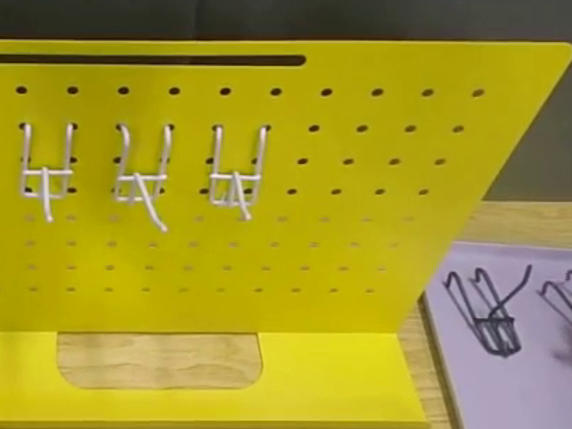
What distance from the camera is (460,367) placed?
556mm

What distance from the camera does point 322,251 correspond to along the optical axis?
480 millimetres

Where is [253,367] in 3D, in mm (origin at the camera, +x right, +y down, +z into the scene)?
(-23, 121, 518)

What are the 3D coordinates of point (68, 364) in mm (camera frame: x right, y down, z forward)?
(-149, 118, 479)

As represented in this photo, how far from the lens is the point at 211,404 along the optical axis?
489mm

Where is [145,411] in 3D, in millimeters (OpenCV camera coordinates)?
(-92, 148, 471)

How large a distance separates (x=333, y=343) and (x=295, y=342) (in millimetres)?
27

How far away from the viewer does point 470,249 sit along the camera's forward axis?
25.00 inches

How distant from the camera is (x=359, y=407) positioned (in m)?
0.517

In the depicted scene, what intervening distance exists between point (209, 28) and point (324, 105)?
0.453 feet

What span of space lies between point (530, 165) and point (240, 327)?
0.966 feet

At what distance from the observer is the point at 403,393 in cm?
53.4

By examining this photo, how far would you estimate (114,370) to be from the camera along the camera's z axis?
486mm

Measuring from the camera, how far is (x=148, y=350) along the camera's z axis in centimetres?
50.5

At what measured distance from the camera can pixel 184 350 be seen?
20.16 inches
